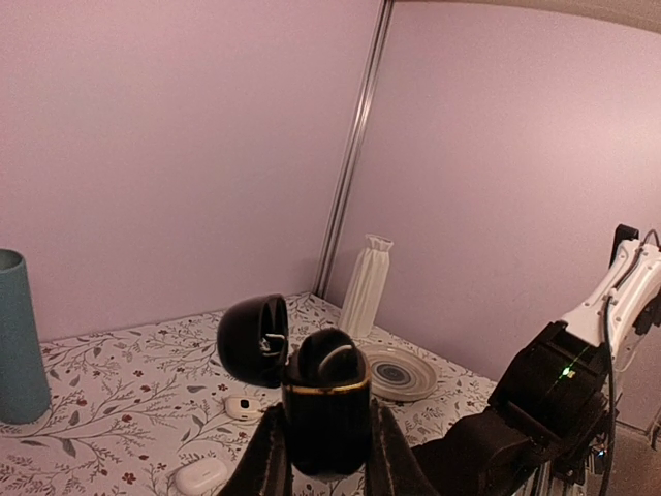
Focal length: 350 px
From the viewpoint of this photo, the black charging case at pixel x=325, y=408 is 2.9 inches away.
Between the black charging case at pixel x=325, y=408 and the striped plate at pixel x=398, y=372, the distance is 26.3 inches.
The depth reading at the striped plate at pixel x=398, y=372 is 26.9 inches.
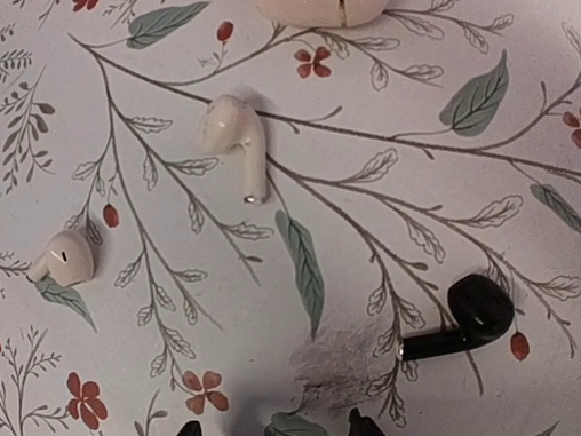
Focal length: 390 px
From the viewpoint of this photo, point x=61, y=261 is 4.1 inches away.
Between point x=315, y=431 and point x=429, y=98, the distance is 3.9 inches.
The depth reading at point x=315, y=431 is 3.8 inches.
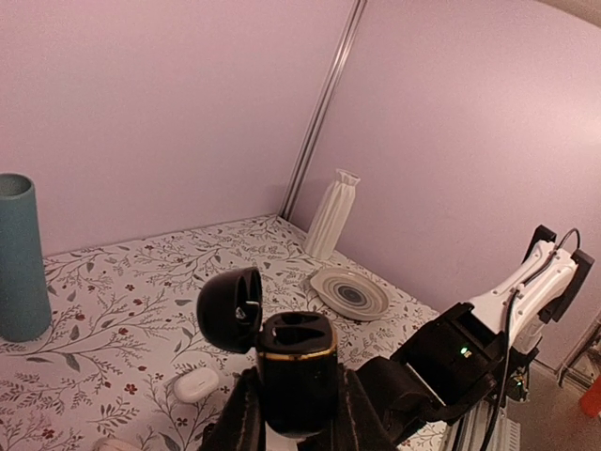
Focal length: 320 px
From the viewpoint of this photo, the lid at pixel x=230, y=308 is 3.2 inches away.
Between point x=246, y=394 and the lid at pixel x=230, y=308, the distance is 1.0 inches.
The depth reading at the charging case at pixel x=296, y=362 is 2.8 inches.
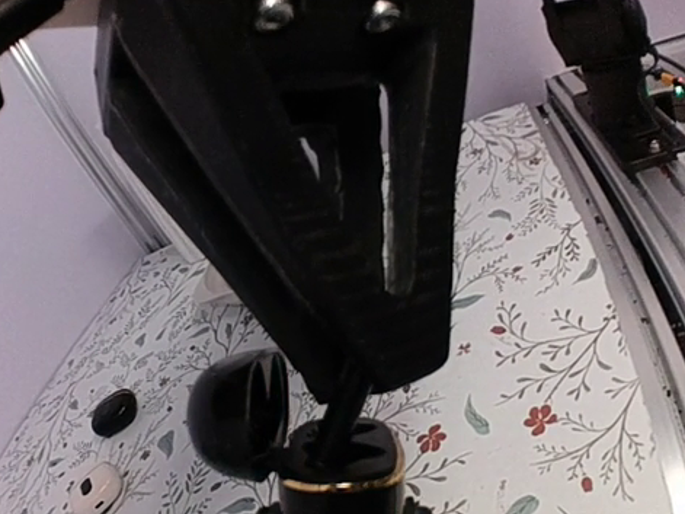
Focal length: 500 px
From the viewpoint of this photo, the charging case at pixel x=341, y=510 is 2.7 inches away.
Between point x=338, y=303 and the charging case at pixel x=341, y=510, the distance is 1.3 inches.
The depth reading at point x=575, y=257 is 12.9 inches.
